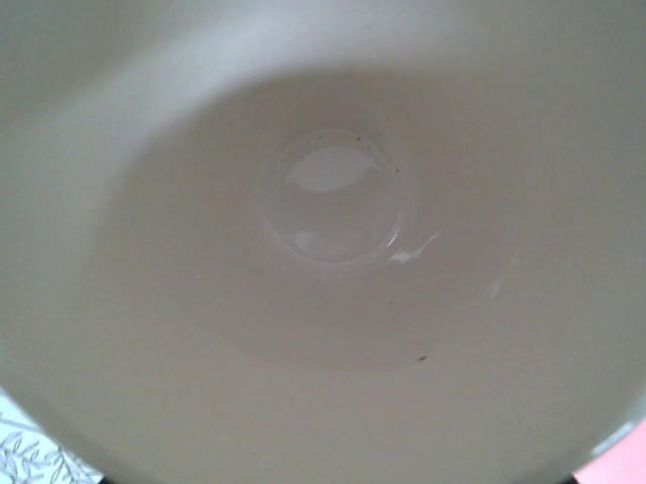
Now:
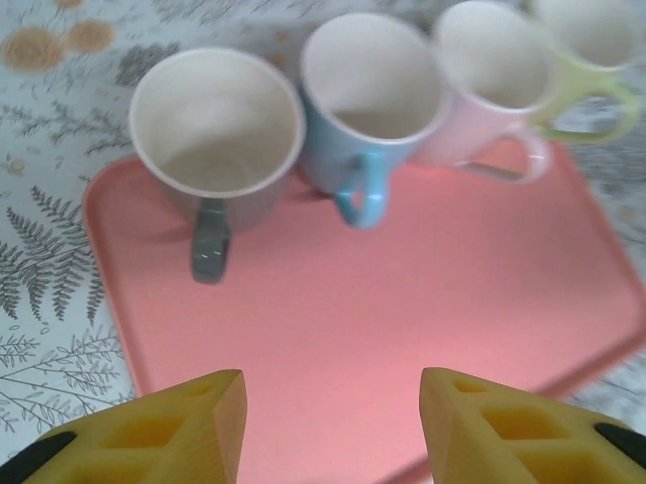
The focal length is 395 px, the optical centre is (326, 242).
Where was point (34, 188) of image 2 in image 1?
out of view
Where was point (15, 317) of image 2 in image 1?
out of view
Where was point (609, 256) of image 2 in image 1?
out of view
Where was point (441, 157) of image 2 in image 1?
out of view
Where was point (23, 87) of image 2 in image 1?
out of view
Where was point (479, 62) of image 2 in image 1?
out of view
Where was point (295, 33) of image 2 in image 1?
out of view
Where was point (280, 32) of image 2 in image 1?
out of view
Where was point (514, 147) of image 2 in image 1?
out of view
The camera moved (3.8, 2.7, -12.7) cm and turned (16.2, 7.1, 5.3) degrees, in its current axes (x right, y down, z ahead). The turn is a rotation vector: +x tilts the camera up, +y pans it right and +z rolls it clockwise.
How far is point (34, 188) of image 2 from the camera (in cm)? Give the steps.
Same point in image 1: out of view, so can't triangulate
Depth ≈ 26.0 cm
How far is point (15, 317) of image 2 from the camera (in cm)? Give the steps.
Same point in image 1: out of view, so can't triangulate
Depth ≈ 23.7 cm
